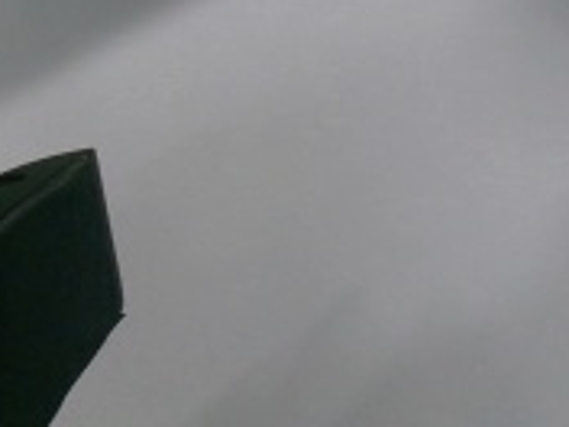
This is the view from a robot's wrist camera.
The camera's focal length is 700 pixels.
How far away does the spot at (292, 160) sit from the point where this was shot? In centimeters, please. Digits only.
16
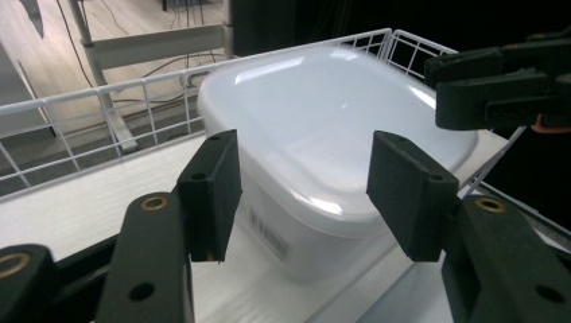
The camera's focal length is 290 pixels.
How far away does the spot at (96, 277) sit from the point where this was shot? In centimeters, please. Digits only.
7
